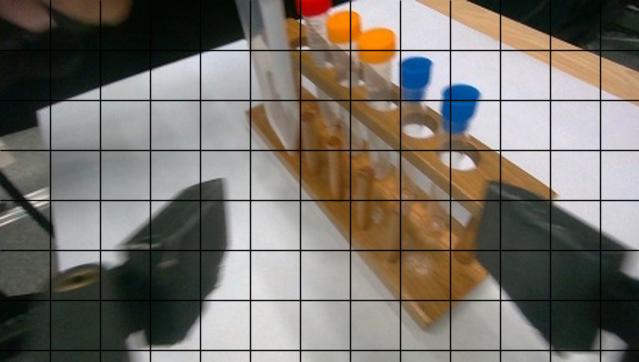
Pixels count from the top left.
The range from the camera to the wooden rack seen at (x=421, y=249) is 0.215m.
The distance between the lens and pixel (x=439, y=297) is 0.195m.
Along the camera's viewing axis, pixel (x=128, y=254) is 0.060m out.
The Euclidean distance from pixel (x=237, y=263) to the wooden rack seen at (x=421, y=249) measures 0.127m.
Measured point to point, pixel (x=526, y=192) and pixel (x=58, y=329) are 0.098m apart.
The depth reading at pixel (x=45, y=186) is 1.197m.
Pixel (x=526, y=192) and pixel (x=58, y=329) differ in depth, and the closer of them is pixel (x=58, y=329).
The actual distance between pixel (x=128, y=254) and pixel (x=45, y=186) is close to 1.495m.
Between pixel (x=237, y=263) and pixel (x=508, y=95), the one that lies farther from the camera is pixel (x=508, y=95).
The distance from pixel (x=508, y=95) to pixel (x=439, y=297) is 0.241m.
